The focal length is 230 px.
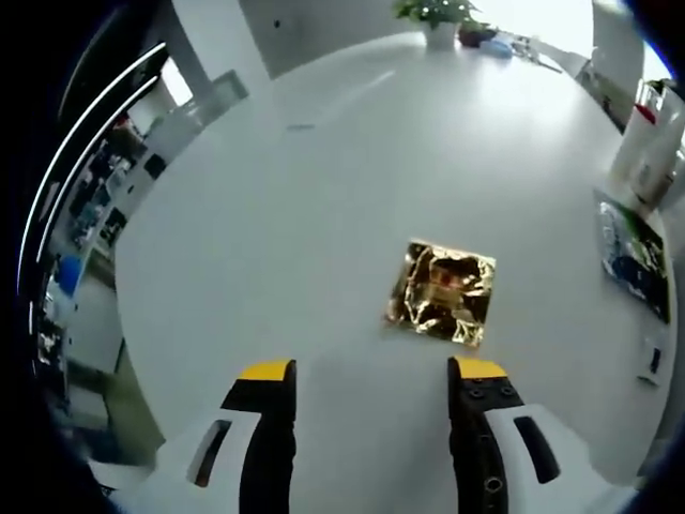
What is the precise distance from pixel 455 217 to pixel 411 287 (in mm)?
68

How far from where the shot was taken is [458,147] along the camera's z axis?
207 mm

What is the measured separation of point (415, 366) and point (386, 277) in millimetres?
62

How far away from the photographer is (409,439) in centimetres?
10.3

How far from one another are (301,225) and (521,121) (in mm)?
330

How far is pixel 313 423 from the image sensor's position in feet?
0.384

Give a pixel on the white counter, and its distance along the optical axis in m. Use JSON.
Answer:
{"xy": [321, 213], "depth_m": 0.196}

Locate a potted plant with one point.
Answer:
[434,14]

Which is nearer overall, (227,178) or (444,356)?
(444,356)

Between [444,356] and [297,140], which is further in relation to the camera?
[297,140]

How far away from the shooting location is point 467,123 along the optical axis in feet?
0.749

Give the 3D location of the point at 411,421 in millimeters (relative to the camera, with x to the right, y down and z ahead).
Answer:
(28, 92, 108)

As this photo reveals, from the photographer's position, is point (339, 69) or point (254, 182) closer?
point (254, 182)

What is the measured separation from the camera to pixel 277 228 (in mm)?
200

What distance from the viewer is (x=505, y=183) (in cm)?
17.3

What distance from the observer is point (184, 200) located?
0.294 metres

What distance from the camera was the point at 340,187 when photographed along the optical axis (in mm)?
207

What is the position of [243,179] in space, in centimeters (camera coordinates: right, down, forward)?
(-16.4, -11.5, 26.2)

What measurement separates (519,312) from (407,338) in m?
0.078
